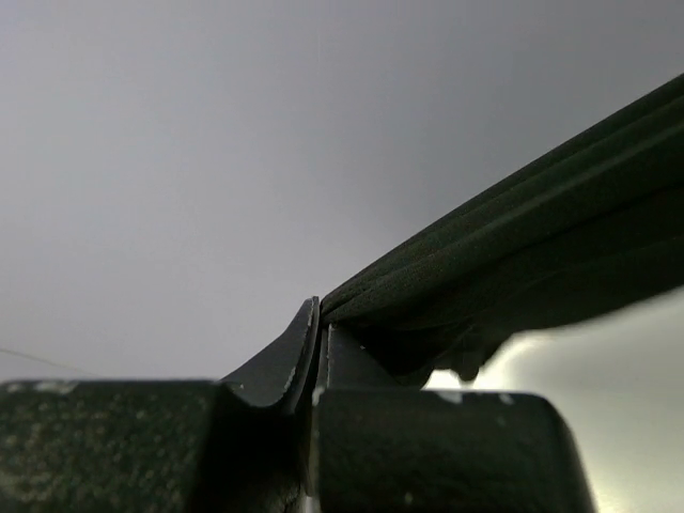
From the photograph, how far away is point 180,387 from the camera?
34mm

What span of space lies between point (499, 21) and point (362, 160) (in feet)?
0.429

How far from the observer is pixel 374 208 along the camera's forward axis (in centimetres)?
36.5

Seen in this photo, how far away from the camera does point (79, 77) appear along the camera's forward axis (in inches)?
10.19

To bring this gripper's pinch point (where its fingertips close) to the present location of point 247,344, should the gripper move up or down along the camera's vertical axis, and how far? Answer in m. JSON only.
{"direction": "down", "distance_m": 0.077}

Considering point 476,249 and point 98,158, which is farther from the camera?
point 98,158

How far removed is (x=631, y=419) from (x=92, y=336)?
21.73 inches

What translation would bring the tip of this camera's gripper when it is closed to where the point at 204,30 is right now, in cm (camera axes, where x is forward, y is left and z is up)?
(10.2, 7.6, 15.7)

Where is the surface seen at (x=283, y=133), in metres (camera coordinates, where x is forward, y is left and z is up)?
(0.301, 0.041, 0.091)

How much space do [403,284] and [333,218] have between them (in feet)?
0.824

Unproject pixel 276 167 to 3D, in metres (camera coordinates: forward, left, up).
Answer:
(0.318, 0.049, 0.070)

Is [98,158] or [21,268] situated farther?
[21,268]

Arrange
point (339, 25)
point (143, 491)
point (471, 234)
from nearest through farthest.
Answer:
point (143, 491) → point (471, 234) → point (339, 25)

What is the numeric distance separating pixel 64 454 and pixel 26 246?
0.376 metres

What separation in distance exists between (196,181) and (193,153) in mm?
23

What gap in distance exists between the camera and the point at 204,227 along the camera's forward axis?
0.343 m

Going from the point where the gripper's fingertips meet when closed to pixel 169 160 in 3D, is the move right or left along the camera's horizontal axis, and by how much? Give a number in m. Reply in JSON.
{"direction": "left", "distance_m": 0.118}

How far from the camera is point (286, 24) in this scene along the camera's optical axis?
0.256 m

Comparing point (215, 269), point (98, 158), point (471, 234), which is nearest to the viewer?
point (471, 234)

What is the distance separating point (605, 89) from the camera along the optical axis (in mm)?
327

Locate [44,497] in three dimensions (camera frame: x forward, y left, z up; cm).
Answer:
(2.8, 2.0, -1.6)

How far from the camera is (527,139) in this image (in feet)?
1.132

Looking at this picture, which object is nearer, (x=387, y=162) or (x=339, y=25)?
(x=339, y=25)

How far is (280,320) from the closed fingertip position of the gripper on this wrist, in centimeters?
30.6

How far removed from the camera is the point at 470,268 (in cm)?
12.0

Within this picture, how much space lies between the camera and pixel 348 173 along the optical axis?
335 millimetres

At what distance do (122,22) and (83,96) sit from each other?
55 mm
